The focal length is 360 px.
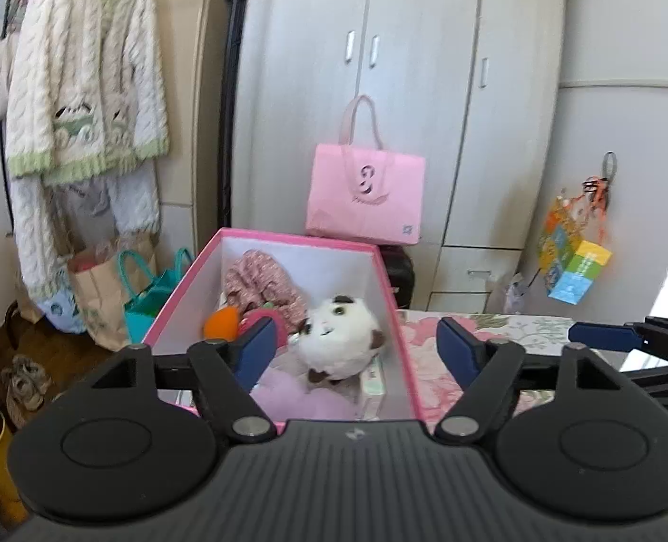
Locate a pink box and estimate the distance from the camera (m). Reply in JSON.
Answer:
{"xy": [387, 301], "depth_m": 0.347}

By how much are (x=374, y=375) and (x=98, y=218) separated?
1.28 metres

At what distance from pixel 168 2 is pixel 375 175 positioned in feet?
3.00

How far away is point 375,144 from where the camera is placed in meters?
1.00

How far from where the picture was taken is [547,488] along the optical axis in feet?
0.14

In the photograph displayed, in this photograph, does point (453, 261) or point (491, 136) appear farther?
point (453, 261)

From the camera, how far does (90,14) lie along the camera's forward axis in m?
0.54

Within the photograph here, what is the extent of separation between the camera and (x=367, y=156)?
0.95 meters

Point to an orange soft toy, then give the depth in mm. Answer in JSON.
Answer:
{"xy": [221, 321], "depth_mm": 377}

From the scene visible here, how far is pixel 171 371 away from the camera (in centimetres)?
8.7

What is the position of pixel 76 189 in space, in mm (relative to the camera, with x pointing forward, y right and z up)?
(1036, -959, 273)

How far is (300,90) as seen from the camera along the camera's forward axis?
914 mm

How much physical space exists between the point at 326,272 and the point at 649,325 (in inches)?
14.50

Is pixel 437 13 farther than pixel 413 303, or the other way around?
pixel 413 303

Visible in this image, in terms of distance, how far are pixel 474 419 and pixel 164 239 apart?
1.34 metres

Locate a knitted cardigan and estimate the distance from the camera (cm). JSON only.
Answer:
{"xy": [85, 76], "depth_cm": 60.9}

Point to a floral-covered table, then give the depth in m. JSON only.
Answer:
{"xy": [516, 328], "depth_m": 0.500}

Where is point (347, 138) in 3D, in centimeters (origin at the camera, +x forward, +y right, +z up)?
(98.5, 3.7, 38.5)

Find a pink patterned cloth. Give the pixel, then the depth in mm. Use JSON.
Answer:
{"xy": [264, 285], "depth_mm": 427}

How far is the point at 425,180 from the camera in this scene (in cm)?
105.7

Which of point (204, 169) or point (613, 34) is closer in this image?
point (613, 34)

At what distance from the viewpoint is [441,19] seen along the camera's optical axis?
32.23 inches

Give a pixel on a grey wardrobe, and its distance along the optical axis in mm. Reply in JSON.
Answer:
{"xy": [421, 90], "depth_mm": 925}
